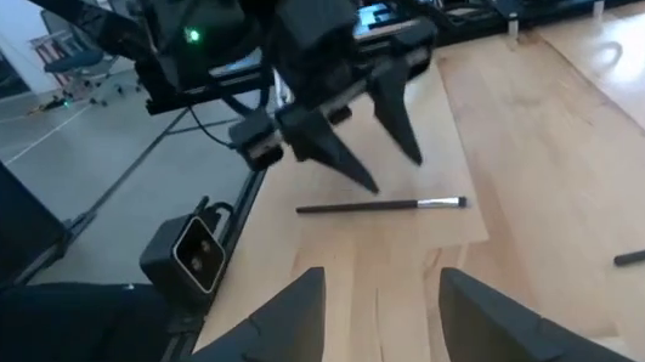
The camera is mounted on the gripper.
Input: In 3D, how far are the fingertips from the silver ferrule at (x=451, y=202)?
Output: 7.9 inches.
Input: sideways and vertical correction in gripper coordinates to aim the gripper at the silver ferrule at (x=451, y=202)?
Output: Right: 2.6 inches and down: 1.5 inches.
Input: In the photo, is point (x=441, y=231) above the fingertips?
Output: Yes.
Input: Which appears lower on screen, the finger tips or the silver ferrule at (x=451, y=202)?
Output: The finger tips.
